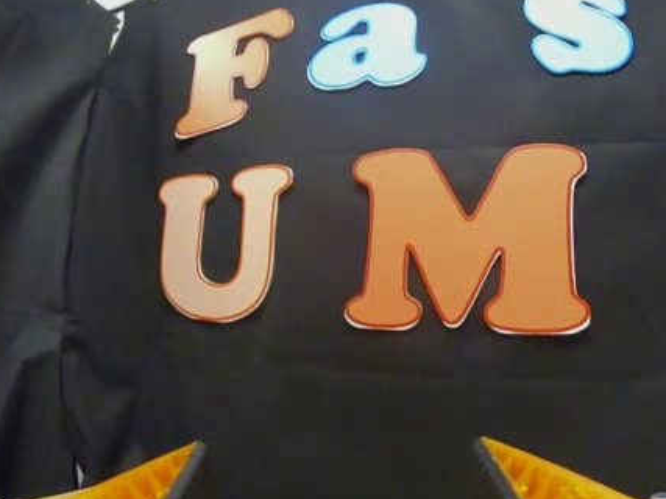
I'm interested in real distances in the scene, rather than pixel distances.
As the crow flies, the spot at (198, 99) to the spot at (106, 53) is 534 millimetres.
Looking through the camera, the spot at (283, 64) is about 1021 millimetres away.
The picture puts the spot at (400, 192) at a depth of 818 millimetres.
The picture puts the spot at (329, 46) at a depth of 975 millimetres.
